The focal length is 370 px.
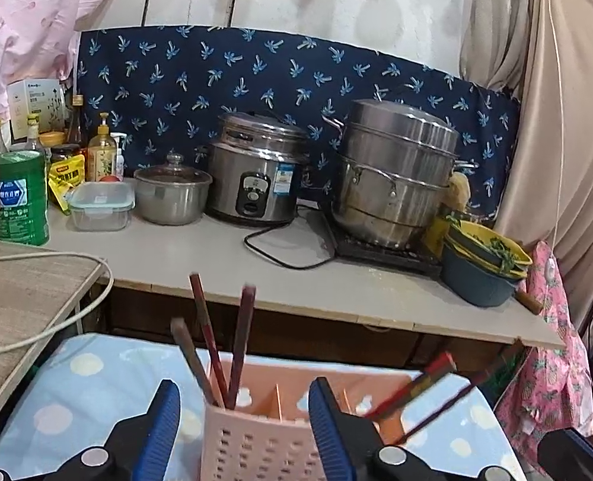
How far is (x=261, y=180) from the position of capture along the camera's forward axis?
2.737 ft

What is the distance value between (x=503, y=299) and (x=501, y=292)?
4.4 cm

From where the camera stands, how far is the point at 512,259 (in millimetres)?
703

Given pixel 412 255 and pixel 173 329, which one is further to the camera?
pixel 412 255

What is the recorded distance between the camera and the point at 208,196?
0.897 m

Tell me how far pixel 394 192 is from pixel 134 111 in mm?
815

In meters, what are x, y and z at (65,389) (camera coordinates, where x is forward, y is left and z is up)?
(0.354, 0.281, -0.178)

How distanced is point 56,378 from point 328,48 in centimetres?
104.6

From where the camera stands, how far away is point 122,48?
92.2cm

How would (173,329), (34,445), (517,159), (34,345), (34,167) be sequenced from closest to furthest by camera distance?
(173,329) → (34,445) → (34,345) → (34,167) → (517,159)

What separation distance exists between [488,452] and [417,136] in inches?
23.86

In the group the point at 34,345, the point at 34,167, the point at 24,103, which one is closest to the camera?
the point at 34,345

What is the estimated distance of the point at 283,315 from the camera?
2.277 ft

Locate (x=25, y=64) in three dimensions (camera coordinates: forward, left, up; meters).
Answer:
(0.700, 0.692, 0.515)

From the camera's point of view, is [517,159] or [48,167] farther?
[517,159]

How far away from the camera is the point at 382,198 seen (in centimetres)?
78.3

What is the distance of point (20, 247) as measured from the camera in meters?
0.518

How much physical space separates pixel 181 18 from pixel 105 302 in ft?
3.022

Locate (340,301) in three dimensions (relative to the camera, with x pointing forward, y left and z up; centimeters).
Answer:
(65.3, -8.1, -10.9)

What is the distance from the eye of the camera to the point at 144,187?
0.773 meters

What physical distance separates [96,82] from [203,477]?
44.95 inches

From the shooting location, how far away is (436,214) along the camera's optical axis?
0.868 m

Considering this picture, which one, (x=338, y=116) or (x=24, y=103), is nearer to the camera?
(x=24, y=103)
